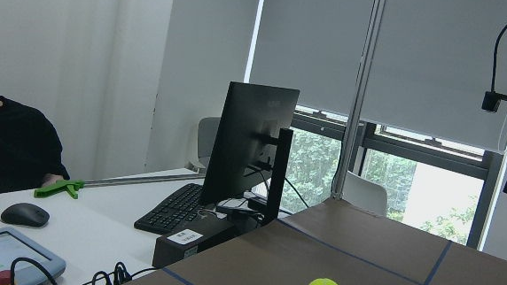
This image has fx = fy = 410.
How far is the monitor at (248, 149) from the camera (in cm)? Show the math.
Physical size: about 32.8 cm
Edge pixels: (240, 195), (261, 85)
Size in the image = sqrt((261 - 240)^2 + (195 - 85)^2) = 112 px
Depth = focal length * physical size / size in the image = 410 * 32.8 / 112 = 120.1 cm
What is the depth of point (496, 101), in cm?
77.6
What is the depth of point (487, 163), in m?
2.52
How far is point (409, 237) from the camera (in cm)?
119.1
